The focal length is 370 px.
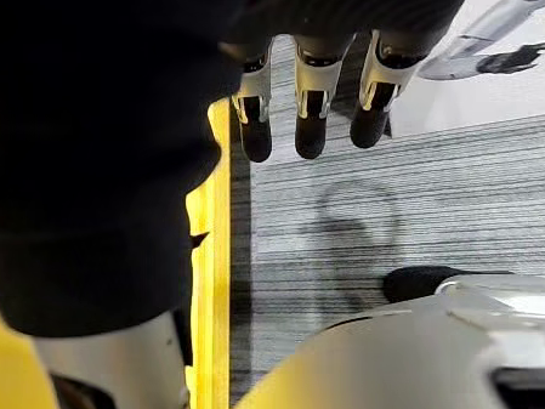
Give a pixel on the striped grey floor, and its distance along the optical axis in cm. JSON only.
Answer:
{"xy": [453, 212], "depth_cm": 52.1}

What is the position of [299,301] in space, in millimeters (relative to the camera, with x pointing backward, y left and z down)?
(-594, -44, 160)

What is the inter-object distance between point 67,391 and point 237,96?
11.5cm

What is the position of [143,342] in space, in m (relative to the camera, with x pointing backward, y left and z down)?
(-0.066, 0.023, 0.025)

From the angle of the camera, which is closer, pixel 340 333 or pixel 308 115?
pixel 340 333

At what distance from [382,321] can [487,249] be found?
47.1 cm

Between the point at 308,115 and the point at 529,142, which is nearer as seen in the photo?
the point at 308,115

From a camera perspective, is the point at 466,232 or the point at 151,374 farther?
the point at 466,232

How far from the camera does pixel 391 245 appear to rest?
0.549 m

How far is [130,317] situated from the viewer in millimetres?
62

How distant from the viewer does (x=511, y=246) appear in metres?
0.488

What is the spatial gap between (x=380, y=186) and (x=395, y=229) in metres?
0.072

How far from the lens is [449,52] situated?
1.238 feet

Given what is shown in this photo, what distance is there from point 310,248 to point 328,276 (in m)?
0.054

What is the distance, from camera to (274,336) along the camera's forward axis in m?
0.603

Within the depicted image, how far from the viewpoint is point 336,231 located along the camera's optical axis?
0.586 metres

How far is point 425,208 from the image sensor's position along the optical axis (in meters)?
0.537

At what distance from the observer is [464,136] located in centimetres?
52.8
